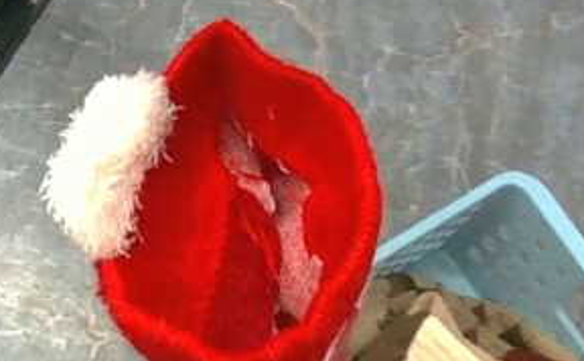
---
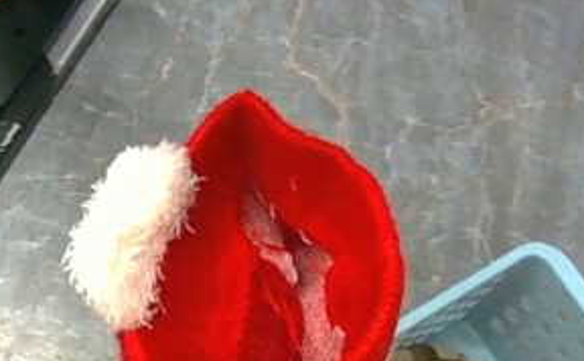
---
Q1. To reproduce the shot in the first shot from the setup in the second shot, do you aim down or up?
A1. down

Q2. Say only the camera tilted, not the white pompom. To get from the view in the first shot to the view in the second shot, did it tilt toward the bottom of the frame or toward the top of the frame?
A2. toward the top of the frame

